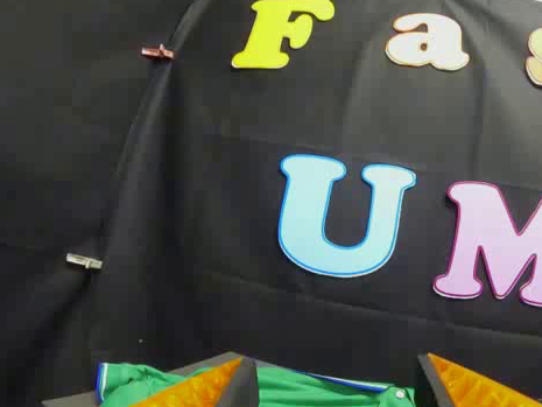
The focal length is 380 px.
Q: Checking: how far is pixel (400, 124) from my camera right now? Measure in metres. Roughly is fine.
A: 0.86 metres
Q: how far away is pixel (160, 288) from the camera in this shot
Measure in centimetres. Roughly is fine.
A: 94 centimetres
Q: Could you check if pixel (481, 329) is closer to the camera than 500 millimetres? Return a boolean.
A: false
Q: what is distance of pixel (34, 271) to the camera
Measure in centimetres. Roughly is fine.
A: 74 centimetres
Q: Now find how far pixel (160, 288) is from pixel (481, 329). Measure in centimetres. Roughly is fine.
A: 79 centimetres
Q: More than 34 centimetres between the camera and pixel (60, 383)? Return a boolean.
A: true
